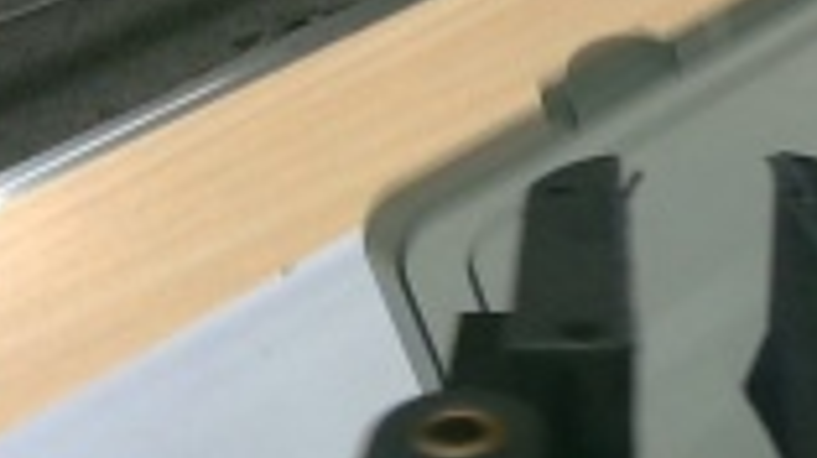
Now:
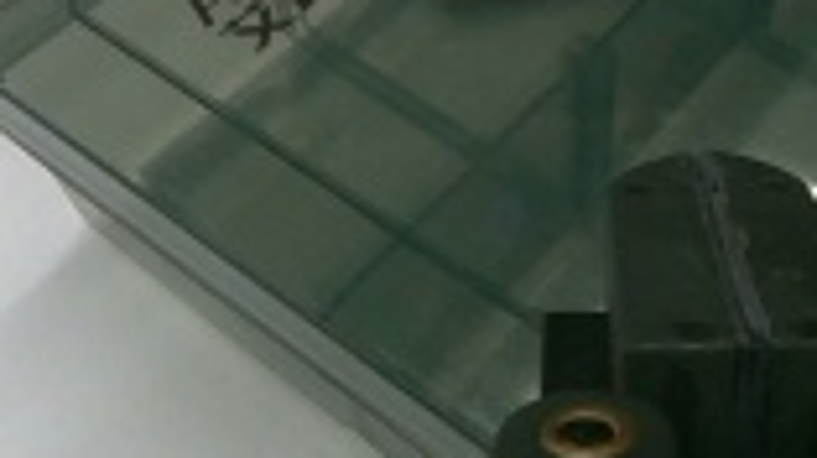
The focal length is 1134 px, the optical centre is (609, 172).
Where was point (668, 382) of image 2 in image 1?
on the gripper
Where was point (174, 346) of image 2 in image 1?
out of view
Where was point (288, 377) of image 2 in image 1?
out of view
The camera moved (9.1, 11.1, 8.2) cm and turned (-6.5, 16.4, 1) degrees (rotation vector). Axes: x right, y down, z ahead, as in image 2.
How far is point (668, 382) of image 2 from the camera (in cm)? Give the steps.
In image 1: it moves with the camera, so can't triangulate
Depth ~ 8.1 cm
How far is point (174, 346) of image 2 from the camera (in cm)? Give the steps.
In image 1: out of view, so can't triangulate
Depth ~ 16.6 cm
